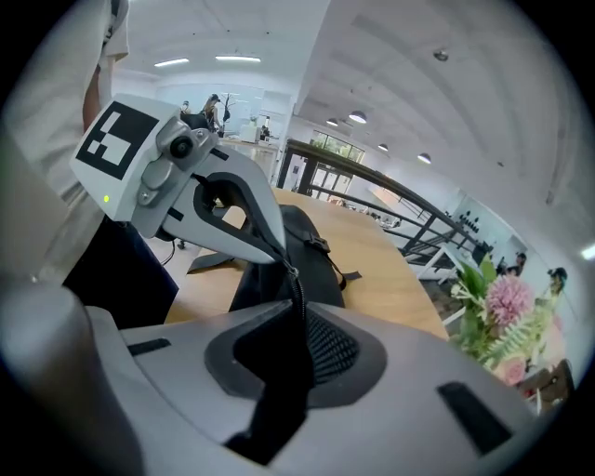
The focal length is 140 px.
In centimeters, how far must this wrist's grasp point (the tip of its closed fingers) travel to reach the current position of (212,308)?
20.7

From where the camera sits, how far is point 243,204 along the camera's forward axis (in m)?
0.125

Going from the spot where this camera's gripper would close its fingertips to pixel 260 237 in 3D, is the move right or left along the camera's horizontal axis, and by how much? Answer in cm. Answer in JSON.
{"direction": "left", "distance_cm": 2.5}

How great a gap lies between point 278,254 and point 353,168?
2.917 feet

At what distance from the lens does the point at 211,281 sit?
0.846 feet

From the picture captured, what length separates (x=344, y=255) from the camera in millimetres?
464

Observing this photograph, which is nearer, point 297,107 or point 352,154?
point 297,107

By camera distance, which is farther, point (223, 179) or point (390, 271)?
point (390, 271)

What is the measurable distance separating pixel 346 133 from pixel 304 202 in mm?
6186

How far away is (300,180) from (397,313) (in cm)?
83.7

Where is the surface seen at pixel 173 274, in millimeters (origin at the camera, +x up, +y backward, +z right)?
(-412, -1103, -1255)

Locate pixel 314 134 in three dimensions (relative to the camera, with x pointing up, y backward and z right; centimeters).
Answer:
(420.1, -517.1, 68.9)

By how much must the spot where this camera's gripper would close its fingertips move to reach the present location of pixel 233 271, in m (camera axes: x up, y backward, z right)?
(-0.032, -0.183, -0.136)

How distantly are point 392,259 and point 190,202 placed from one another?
68.0 centimetres

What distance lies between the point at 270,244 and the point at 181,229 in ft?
0.240

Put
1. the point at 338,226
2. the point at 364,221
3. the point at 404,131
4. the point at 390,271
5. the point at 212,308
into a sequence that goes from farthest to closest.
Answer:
1. the point at 404,131
2. the point at 364,221
3. the point at 338,226
4. the point at 390,271
5. the point at 212,308

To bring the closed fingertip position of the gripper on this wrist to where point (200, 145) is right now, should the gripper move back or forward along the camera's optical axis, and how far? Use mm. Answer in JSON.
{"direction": "back", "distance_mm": 20}

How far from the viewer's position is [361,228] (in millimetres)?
674

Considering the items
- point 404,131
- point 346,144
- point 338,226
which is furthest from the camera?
point 346,144

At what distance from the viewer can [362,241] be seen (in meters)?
0.576

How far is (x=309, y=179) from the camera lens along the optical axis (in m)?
0.856

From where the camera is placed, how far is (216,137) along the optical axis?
9.8cm

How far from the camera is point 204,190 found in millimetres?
101

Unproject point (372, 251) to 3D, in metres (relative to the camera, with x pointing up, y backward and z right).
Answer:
(-0.073, -0.540, 0.307)

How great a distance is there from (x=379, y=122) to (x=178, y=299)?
637.9 centimetres

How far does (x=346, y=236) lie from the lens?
0.567 m
